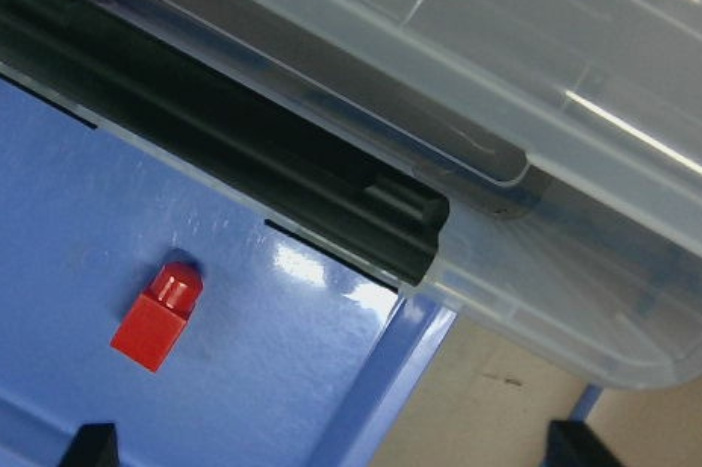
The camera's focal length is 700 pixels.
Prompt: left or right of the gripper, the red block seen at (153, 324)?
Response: left

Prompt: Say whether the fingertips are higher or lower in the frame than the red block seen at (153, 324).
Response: lower

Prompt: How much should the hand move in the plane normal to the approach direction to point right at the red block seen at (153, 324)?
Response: 84 mm to the left, 49 mm down

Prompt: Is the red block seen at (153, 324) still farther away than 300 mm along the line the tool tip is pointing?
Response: no

